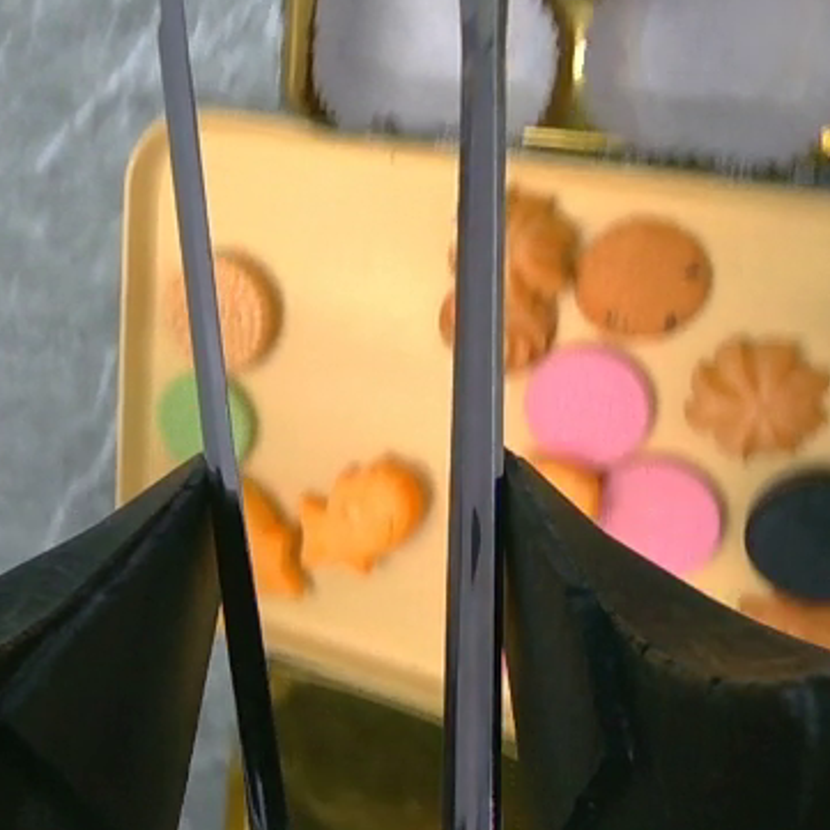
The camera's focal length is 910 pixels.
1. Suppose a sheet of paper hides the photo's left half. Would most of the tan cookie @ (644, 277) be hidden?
no
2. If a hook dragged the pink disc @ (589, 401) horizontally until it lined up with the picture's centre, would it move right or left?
left
